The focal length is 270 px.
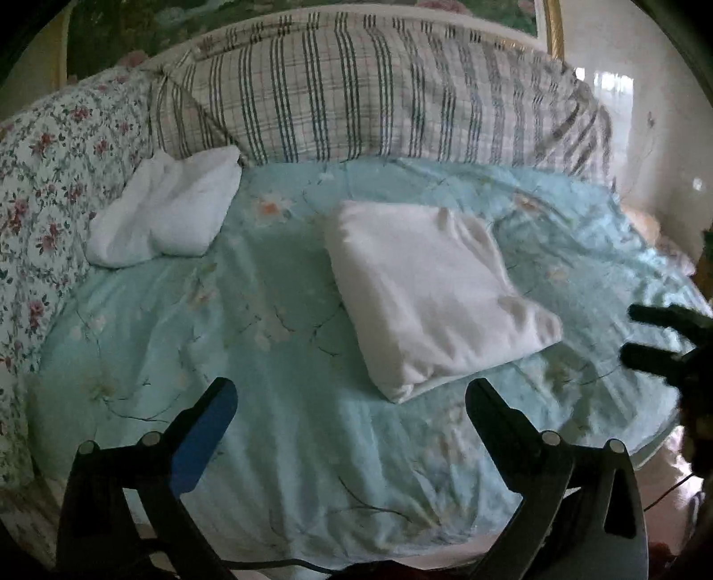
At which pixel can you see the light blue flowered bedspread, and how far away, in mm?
(277, 339), 331 mm

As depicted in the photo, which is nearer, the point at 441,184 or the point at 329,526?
the point at 329,526

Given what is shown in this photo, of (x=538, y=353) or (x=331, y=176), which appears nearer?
(x=538, y=353)

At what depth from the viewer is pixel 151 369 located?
28.4 centimetres

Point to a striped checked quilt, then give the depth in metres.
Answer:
(364, 93), 0.531 metres

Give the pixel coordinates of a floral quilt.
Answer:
[49, 178]

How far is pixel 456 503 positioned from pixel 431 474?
0.042 meters

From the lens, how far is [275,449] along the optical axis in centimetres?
23.4

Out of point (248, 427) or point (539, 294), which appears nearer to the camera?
point (248, 427)

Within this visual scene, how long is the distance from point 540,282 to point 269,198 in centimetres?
57.6

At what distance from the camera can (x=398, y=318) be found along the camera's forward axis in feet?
0.939

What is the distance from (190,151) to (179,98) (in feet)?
0.534

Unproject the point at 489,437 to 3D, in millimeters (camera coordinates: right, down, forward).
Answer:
(50, 51, 82)

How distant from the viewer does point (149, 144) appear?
52.0 cm

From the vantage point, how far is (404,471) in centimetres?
22.0

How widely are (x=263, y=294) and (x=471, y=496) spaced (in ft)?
1.192

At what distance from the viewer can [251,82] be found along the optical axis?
0.474 m

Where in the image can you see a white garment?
(427, 290)

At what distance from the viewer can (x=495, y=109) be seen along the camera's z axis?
56.6 centimetres

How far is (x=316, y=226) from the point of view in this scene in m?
0.510

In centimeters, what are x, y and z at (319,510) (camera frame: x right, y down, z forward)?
(-2.8, 18.5, 18.9)
